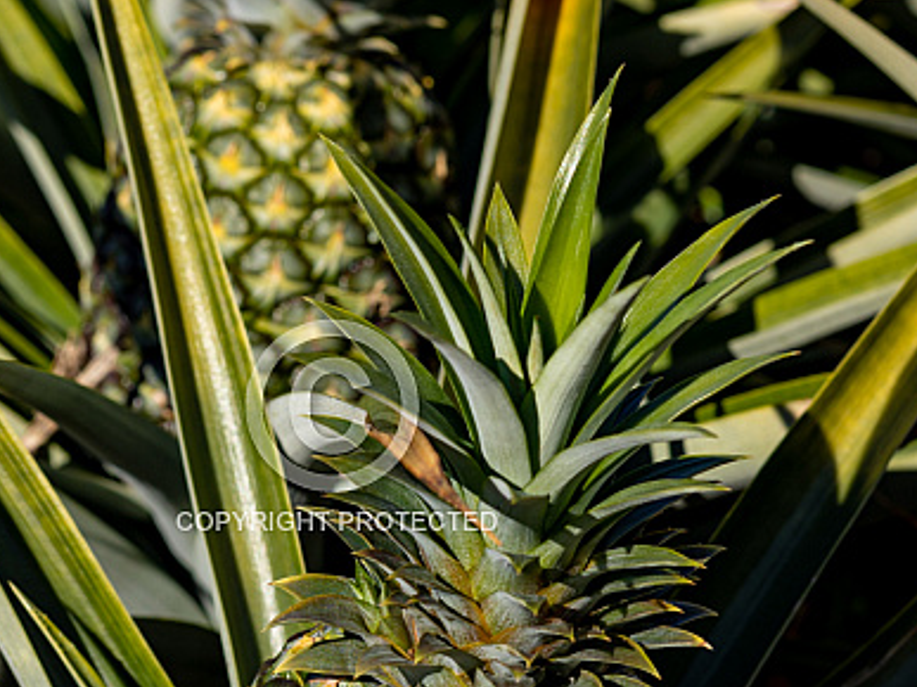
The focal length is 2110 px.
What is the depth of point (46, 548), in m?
0.603
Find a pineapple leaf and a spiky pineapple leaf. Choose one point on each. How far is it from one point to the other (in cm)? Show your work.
Pineapple leaf: at (569, 230), depth ≈ 50.7 cm
Spiky pineapple leaf: at (186, 299), depth ≈ 61.2 cm
Offset across the image ≈ 10.0 cm
Depth offset = 61.2 - 50.7 = 10.5 cm
Distance = sqrt(offset across the image^2 + depth offset^2) = sqrt(10.0^2 + 10.5^2) = 14.5 cm
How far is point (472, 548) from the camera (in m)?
0.509
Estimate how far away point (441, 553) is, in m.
0.514
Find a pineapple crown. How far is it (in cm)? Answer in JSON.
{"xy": [517, 465], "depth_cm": 49.5}
